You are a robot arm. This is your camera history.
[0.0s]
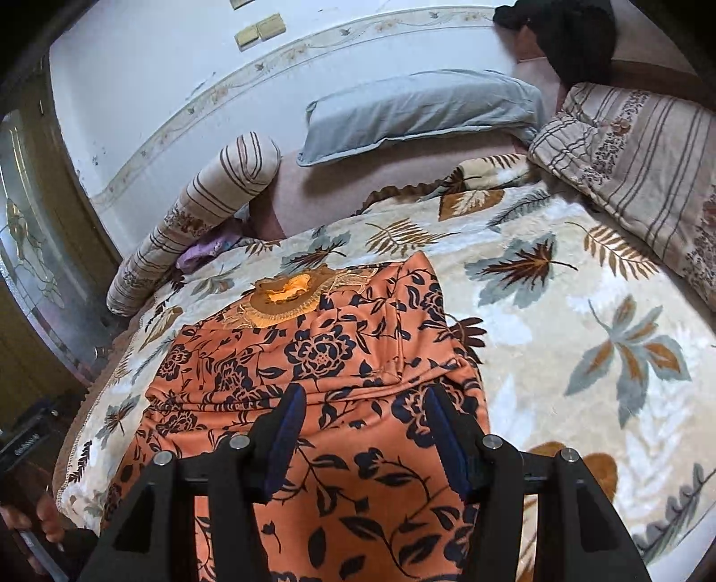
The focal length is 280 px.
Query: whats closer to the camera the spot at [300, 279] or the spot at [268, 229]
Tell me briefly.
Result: The spot at [300, 279] is the nearer one.
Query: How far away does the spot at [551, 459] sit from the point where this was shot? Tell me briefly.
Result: Somewhere near 0.066 m.
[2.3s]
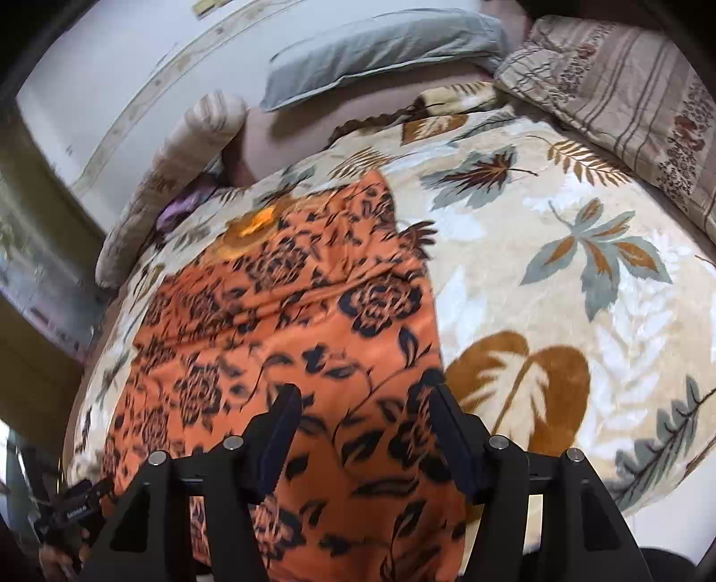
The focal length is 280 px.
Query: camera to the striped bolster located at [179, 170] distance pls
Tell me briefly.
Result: Approximately 0.498 m.
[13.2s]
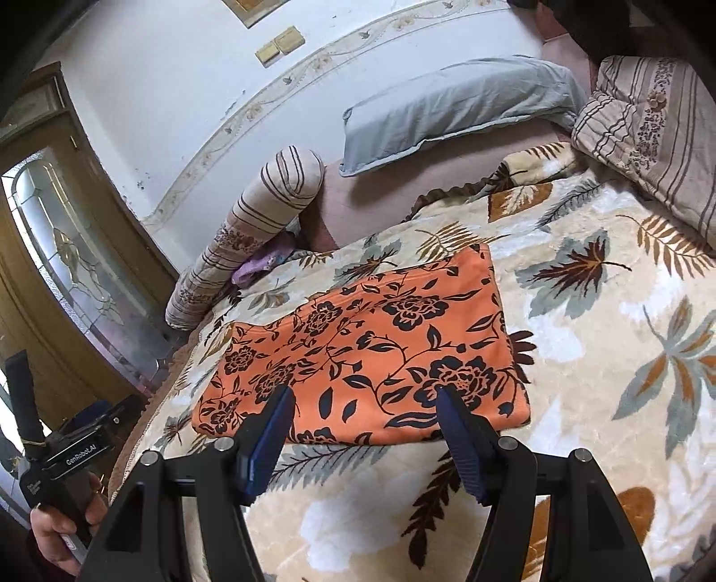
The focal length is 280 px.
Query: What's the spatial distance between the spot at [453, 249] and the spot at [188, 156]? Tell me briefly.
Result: Estimated: 1.165 m.
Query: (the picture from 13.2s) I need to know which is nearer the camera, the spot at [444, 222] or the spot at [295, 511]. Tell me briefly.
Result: The spot at [295, 511], it seems.
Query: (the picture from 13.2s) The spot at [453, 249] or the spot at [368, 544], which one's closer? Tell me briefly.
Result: The spot at [368, 544], it seems.
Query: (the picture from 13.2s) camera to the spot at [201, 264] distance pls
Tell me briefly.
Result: 0.671 m.
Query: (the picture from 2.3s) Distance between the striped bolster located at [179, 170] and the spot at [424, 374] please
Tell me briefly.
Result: 0.711 m or so.
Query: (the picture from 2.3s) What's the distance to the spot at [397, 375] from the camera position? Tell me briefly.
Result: I'd estimate 0.189 m.
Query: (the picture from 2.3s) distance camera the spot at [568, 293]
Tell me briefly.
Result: The depth is 0.172 m.
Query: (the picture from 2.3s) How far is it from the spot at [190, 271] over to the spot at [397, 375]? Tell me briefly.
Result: Around 0.460 m, point to point.
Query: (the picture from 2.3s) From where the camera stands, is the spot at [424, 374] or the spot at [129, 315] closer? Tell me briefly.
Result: The spot at [424, 374] is the nearer one.
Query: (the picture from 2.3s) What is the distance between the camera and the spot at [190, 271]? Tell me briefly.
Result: That's 0.452 m.
